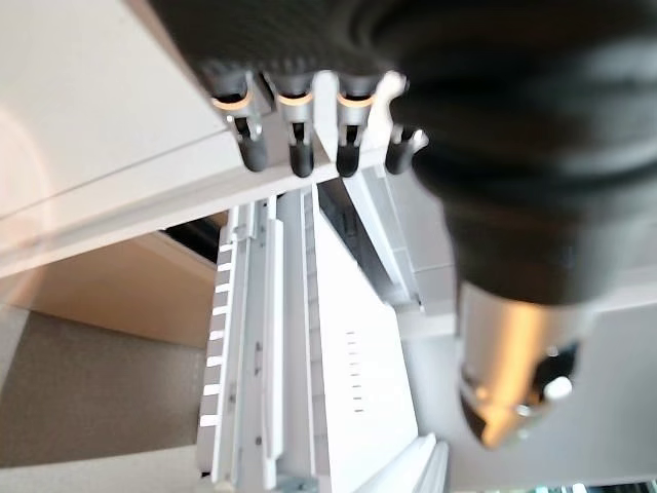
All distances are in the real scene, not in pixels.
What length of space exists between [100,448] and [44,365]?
25.4 cm

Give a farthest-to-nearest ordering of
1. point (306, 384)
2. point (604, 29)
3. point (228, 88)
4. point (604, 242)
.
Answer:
point (306, 384)
point (228, 88)
point (604, 242)
point (604, 29)

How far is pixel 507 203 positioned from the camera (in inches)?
2.40

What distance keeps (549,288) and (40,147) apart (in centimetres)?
33.0

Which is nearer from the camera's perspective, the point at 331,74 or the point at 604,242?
the point at 604,242

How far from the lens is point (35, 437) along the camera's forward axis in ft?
2.255

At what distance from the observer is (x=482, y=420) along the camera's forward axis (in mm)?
122

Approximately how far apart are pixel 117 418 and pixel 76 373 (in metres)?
0.167

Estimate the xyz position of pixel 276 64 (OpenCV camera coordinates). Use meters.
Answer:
(-0.013, -0.045, 0.073)

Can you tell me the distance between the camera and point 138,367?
91.0 cm

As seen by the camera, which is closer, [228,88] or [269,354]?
[228,88]

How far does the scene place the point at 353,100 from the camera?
0.124 meters

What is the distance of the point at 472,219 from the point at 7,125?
1.027 feet

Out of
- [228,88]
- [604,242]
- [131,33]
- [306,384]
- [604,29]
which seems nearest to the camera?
[604,29]

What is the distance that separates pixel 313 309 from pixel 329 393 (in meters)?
0.104

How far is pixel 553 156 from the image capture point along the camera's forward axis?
5.3 cm

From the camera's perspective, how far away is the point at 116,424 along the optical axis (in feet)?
2.761

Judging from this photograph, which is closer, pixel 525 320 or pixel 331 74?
pixel 525 320

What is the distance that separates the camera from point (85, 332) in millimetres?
805

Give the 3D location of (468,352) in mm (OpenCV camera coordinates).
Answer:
(42, 27, 100)

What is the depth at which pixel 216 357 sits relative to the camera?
1.392ft

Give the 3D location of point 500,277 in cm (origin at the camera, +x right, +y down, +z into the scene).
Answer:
(3.8, 0.3, 7.4)
